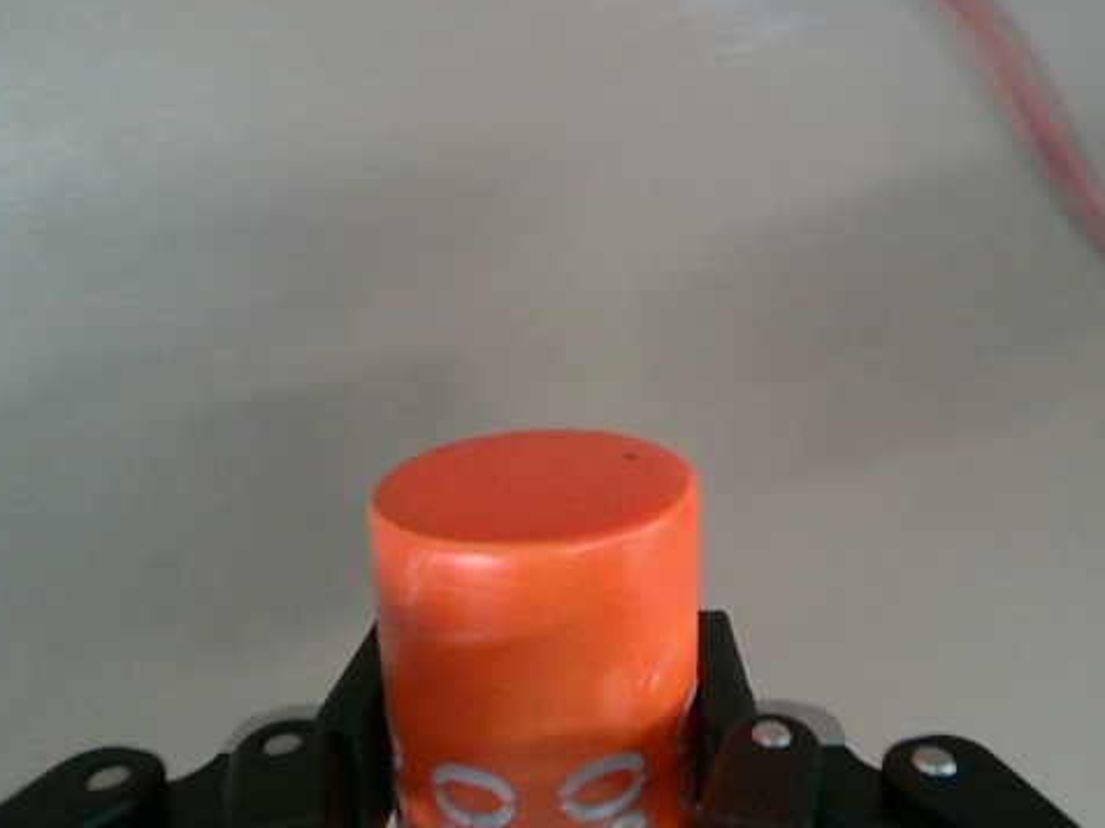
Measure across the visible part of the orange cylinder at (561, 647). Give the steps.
Actual size ≈ 4.2 cm
Opposite edges: (379, 647), (695, 647)
Size in the image = 695 − 379 = 316 px
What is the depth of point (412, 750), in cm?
11.8
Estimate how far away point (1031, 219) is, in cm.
27.1
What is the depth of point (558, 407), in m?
0.279
